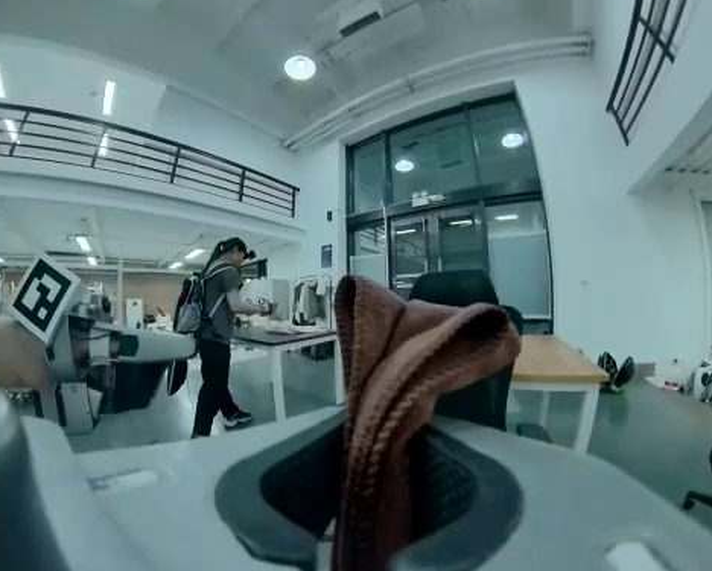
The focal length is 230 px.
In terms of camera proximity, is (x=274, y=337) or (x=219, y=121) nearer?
(x=274, y=337)

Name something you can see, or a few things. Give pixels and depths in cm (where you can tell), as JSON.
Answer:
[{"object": "cloth", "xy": [396, 421]}, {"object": "chair", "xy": [473, 402], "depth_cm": 70.5}]

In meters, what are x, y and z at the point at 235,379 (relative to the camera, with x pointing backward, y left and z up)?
(-2.709, 1.590, -1.208)

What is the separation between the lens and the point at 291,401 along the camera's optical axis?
215.0 centimetres

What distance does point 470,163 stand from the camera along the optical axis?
10.659 feet

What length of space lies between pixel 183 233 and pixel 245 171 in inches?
64.60

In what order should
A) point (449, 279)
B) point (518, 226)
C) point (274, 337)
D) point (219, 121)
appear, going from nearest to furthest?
point (449, 279) → point (274, 337) → point (518, 226) → point (219, 121)

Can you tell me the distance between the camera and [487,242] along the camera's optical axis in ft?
9.991

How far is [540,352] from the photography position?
0.899 metres

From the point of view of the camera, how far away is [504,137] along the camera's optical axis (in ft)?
9.617

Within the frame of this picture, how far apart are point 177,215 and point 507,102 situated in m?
5.540

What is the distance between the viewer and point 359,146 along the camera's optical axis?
4600 millimetres

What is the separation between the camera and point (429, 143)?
3680mm

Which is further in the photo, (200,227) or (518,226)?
(200,227)

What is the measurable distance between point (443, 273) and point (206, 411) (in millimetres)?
2009

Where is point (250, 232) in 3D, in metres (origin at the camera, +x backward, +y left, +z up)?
(-4.004, 1.928, 0.974)

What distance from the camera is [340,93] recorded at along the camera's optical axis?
3.771 metres

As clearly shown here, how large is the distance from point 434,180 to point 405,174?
0.594 meters
